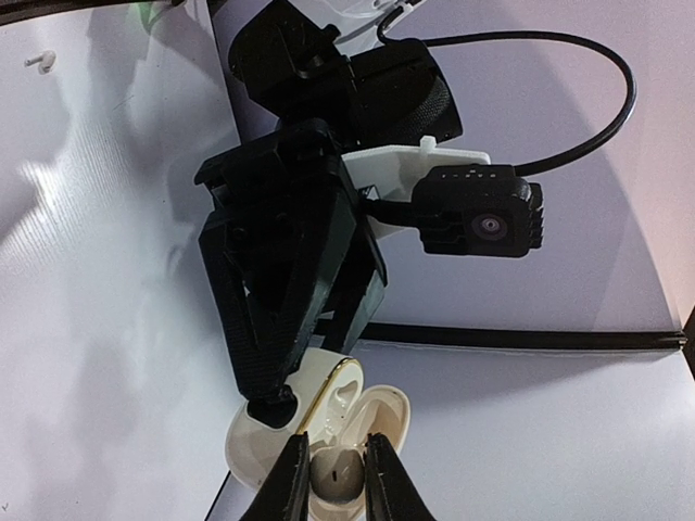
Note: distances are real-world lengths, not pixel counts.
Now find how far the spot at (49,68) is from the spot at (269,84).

10.0 inches

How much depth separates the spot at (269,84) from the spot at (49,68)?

1.6 inches

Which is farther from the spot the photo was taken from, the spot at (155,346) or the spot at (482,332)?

the spot at (482,332)

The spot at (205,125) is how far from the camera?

19.9 inches

